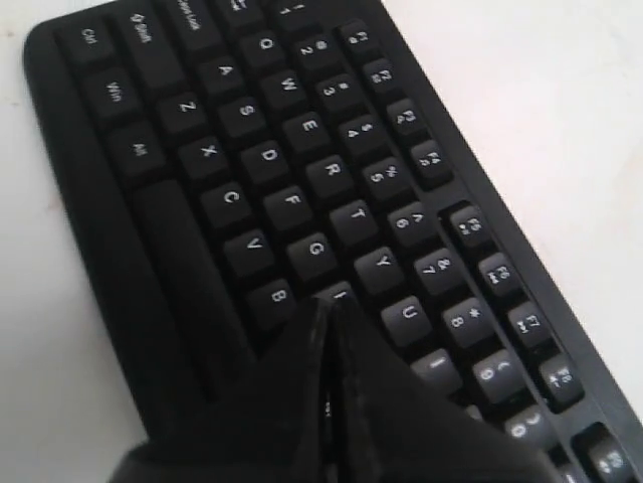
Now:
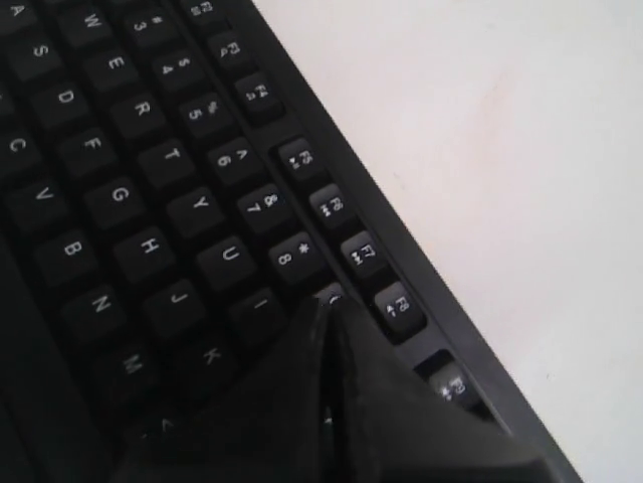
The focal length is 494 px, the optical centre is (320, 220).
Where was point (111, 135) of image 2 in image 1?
[307, 193]
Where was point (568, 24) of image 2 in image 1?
out of view
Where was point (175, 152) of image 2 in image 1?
[360, 212]
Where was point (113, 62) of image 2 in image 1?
[307, 125]
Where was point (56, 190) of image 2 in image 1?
[264, 241]
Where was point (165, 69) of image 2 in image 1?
[350, 133]
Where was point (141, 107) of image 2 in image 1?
[331, 168]
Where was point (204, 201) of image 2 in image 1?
[386, 260]
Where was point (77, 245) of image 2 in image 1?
[282, 293]
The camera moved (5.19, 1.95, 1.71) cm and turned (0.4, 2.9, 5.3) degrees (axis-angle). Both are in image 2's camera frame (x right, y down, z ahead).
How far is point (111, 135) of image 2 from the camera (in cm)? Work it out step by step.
Same point in image 1: (307, 193)
Lens distortion: small
Corrected for the turn = (307, 193) rotated by (-0.4, -2.9, -5.3) degrees = (280, 199)
Parallax in x = 280 - 111 = 169 px
Pixels from centre = 280 - 320 = -40 px
Depth = (focal length * move right - pixels from centre * move ahead) / parallax = (494 * 5.19 - (-40) * 1.71) / 169 = (2563.86 - (-68.4)) / 169 = 2632.26 / 169 = 15.6 cm
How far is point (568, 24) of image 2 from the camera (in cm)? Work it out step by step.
Same point in image 1: out of view, so can't triangulate
Depth ≈ 24.1 cm
